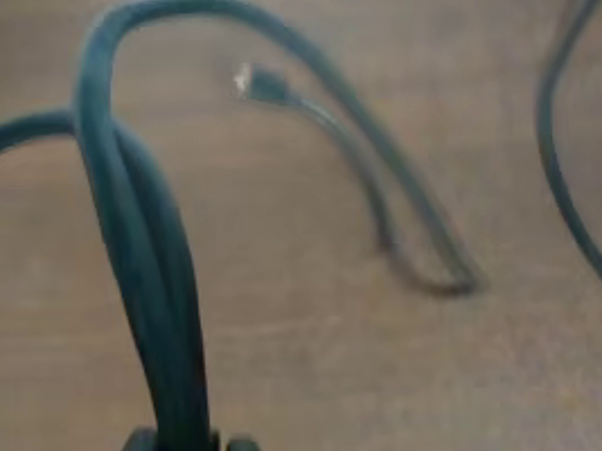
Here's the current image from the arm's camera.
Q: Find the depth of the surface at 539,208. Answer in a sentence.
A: Its depth is about 411 mm.
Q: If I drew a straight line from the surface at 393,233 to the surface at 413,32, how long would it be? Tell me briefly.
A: ~127 mm
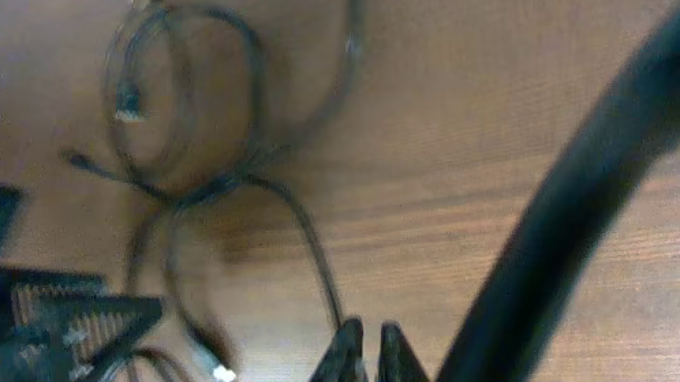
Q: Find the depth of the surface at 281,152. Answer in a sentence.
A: Its depth is about 301 mm.
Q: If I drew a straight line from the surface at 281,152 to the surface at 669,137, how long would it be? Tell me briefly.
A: ~219 mm
